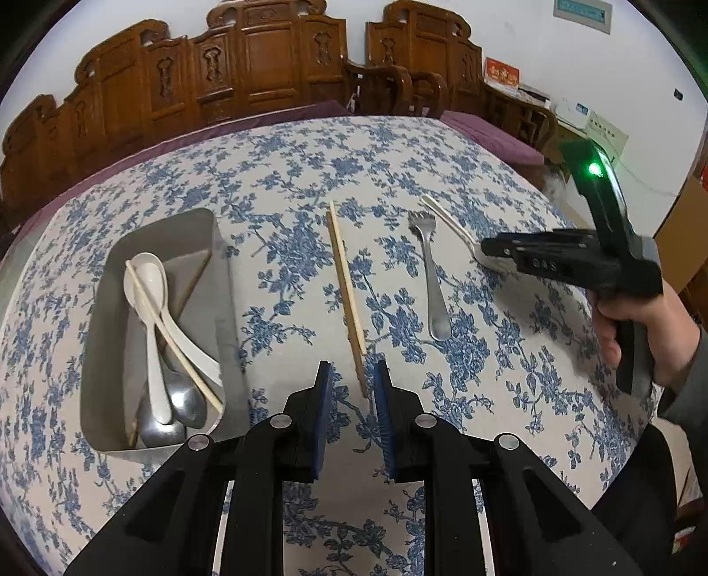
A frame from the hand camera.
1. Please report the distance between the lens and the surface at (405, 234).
28.9 cm
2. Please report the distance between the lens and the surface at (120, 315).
18.8 cm
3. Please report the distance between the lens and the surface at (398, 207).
32.0 cm
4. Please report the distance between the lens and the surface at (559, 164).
117.1 cm
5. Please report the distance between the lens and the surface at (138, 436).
14.3 cm
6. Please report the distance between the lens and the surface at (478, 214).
33.0 cm
